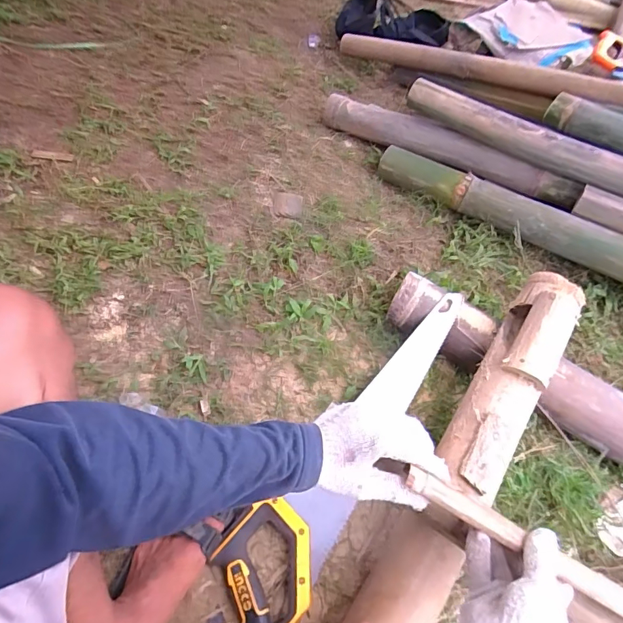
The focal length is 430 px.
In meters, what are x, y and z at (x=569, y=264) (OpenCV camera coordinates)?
(0.561, -0.107, 0.945)

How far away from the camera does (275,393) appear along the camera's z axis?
0.775 meters

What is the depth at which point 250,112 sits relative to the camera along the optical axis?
3.774ft

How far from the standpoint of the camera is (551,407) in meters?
0.721

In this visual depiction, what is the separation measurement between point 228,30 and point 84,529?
1.510m

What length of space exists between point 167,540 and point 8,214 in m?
0.703

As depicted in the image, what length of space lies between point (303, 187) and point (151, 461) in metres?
0.755

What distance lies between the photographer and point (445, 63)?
1.104 metres

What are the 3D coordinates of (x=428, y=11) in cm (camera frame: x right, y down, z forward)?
(43.3, -111.3, 151.7)

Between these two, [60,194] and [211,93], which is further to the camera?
[211,93]

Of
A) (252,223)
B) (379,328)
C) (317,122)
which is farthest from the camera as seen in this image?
(317,122)

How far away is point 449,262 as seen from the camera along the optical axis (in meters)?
0.919

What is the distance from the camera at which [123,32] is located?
1.297 meters

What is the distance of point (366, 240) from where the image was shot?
939 mm

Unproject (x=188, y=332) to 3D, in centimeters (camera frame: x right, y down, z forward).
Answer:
(-22.9, 3.5, 80.3)

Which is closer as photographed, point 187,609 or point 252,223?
point 187,609

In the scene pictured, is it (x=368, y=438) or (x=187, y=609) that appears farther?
(x=187, y=609)

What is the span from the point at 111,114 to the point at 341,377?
0.899 m

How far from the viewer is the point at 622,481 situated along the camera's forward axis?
72.0 centimetres

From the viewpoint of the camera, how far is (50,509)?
35.2 centimetres

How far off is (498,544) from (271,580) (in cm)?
31.8

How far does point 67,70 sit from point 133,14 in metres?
0.350

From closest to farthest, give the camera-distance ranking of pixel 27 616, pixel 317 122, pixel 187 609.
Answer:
1. pixel 27 616
2. pixel 187 609
3. pixel 317 122
